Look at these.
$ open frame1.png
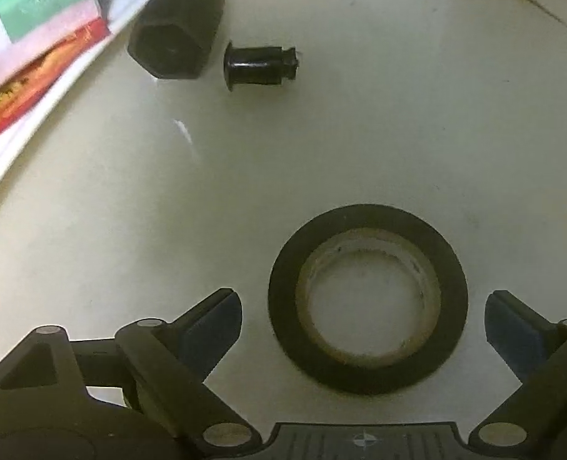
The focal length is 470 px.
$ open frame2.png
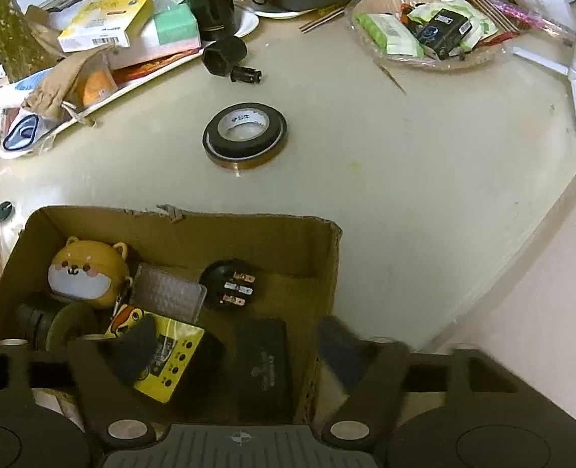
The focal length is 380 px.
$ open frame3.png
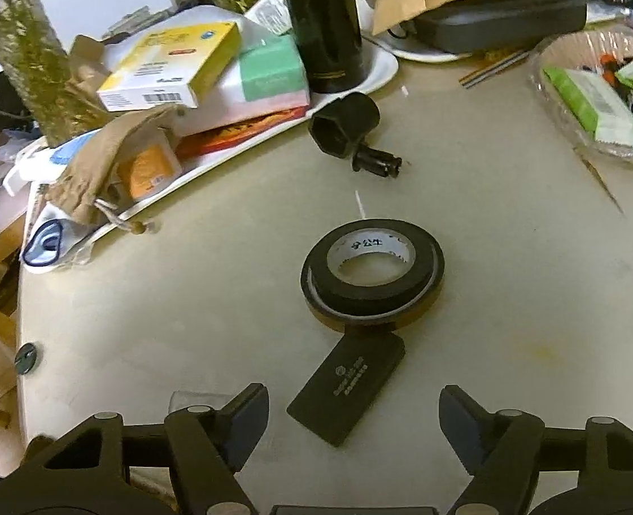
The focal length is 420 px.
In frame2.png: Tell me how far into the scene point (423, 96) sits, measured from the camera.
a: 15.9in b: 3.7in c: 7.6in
a
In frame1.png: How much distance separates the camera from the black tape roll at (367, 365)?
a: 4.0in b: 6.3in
b
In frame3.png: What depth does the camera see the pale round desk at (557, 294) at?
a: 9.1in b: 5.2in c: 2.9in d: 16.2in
a
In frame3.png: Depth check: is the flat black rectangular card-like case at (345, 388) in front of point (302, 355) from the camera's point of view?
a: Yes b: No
a
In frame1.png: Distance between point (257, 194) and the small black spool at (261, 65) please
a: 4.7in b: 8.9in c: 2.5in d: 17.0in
c
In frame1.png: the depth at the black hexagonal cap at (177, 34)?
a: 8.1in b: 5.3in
a
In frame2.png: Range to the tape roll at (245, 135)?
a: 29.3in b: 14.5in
b
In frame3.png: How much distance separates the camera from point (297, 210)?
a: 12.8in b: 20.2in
a
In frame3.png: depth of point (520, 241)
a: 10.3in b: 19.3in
a
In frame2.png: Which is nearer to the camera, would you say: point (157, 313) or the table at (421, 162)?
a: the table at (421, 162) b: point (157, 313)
b
